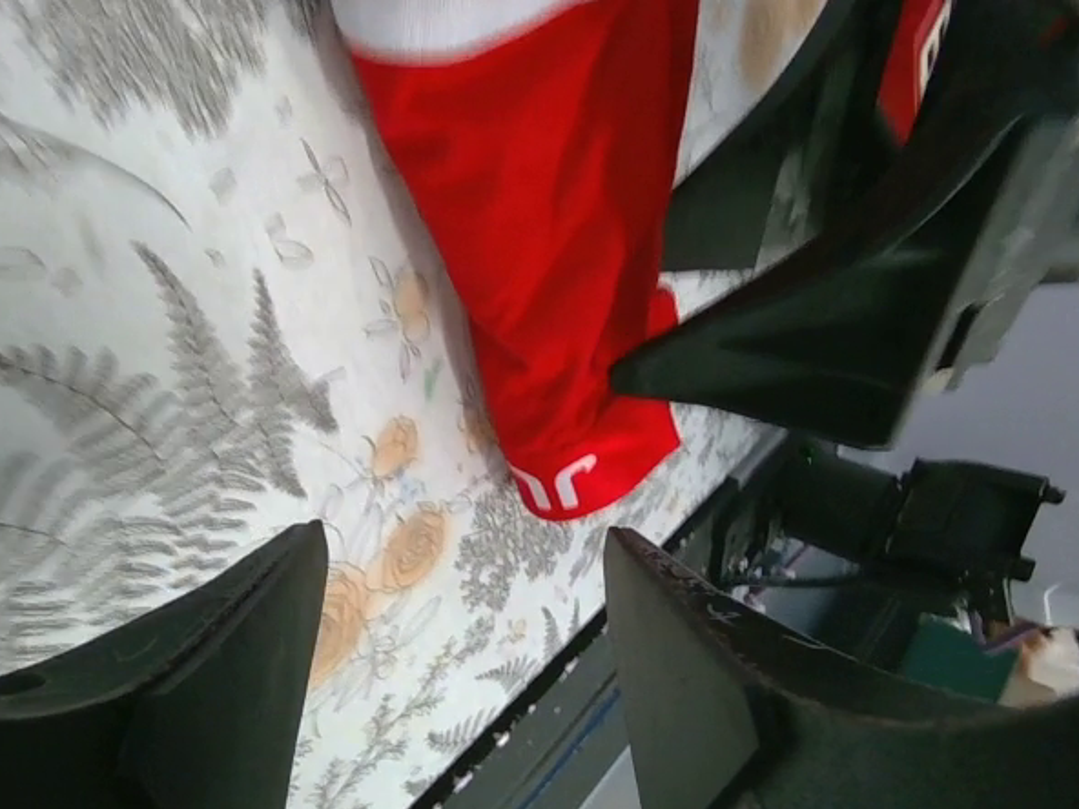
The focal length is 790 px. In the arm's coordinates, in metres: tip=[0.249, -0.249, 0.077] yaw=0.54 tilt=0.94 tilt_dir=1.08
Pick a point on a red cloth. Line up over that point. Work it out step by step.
Red cloth: pixel (524, 90)
Where the gripper would land: (253, 444)
Error right in the image ≈ 0.062 m
Error up in the image ≈ 0.078 m
Image right, in the arm's axes = (cos(yaw), sin(yaw)) = (cos(0.54), sin(0.54)) = (0.858, 0.514)
Image up, in the arm's axes = (-sin(yaw), cos(yaw)) = (-0.514, 0.858)
Move = error right * image right + error up * image up = 0.062 * (0.858, 0.514) + 0.078 * (-0.514, 0.858) = (0.013, 0.099) m
Target = tip + move = (0.249, -0.249) + (0.013, 0.099) = (0.262, -0.150) m
Length of the move = sqrt(0.013^2 + 0.099^2) = 0.100 m
Lined up to begin with (within 0.02 m)? 0.100 >= 0.02, so no
